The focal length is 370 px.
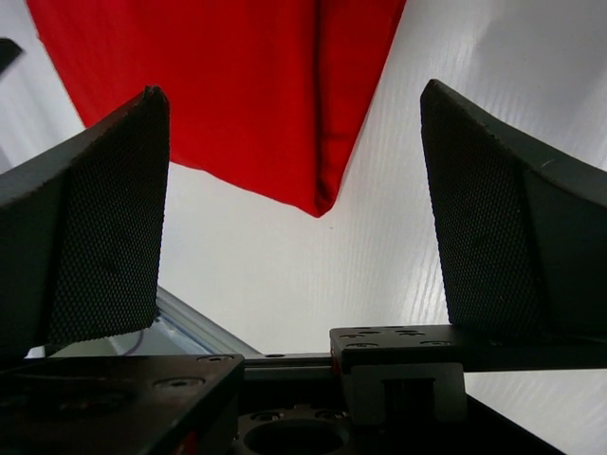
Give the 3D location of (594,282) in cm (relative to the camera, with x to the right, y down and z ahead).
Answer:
(4.9, 1.0, 6.1)

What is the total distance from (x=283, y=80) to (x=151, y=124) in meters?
0.15

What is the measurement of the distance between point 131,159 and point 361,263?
16.5cm

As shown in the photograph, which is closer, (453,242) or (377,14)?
(453,242)

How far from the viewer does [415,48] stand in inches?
7.75

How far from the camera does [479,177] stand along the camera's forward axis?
89 millimetres

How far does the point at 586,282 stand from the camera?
6.2 cm

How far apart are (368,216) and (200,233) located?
16.3cm

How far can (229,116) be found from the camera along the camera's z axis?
275 millimetres

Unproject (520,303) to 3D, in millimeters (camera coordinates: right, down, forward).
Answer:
(46, 17, 77)

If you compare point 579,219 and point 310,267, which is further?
point 310,267

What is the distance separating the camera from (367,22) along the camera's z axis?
19.6 centimetres

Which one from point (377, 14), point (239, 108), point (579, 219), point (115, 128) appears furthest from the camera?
point (239, 108)

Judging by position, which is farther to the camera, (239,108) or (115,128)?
(239,108)

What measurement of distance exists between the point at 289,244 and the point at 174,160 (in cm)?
14.2

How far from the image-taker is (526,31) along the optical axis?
167 mm

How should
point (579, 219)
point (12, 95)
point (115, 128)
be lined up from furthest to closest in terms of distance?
point (12, 95), point (115, 128), point (579, 219)

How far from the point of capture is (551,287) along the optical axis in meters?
0.07

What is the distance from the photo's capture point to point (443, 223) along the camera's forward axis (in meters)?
0.11

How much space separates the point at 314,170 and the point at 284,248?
66 millimetres

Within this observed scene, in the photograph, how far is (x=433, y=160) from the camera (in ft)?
0.37

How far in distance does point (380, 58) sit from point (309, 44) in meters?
0.04

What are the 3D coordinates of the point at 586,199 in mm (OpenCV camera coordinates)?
(48, -4, 60)
